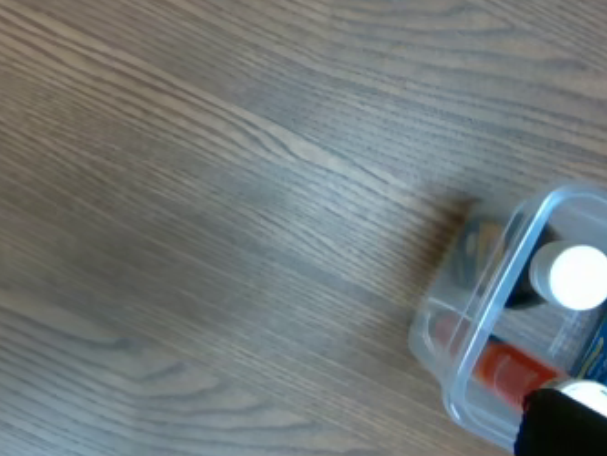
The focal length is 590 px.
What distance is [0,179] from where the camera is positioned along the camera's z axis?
34.3 centimetres

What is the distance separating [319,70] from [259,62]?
0.04 m

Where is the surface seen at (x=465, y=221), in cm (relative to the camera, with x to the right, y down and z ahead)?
(10.2, -0.5, 39.2)

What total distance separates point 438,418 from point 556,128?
7.94 inches

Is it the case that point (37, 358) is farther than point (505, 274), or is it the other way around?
point (37, 358)

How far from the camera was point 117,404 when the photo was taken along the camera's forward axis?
0.36 m

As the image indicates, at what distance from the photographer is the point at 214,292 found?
369 millimetres

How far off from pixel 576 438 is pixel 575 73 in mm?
362

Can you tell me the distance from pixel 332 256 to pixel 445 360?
89 mm

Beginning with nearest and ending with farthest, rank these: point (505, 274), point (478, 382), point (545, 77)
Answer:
point (505, 274), point (478, 382), point (545, 77)

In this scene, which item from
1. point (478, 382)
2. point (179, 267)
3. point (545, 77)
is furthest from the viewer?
point (545, 77)

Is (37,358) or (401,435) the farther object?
(401,435)

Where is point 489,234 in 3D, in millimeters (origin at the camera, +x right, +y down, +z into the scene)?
(111, 3, 374)

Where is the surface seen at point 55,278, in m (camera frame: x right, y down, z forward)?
(-0.153, 0.031, 0.353)

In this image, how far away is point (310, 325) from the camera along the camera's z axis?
381mm

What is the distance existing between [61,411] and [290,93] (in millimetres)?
245

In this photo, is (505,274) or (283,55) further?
(283,55)

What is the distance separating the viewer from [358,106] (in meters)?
0.38

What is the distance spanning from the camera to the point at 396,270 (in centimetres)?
38.7

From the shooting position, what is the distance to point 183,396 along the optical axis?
37.1cm

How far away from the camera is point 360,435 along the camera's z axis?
15.43 inches

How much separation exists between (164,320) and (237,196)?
9.0 cm

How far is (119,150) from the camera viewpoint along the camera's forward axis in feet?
1.16
